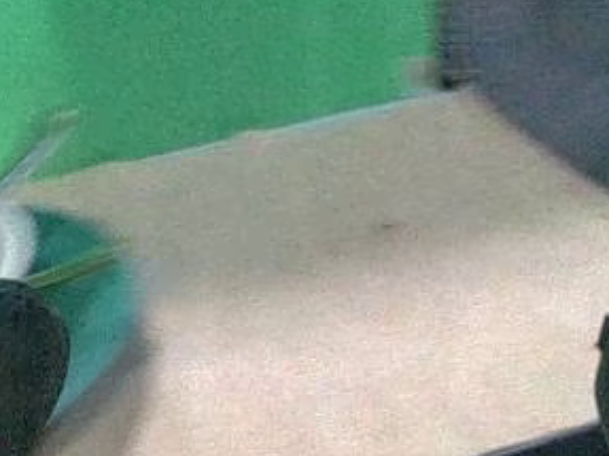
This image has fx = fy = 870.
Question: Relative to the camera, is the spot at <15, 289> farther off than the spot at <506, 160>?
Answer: No

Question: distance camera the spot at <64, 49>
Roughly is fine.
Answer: Around 527 mm

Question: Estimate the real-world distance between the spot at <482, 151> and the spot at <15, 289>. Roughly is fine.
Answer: Around 469 mm

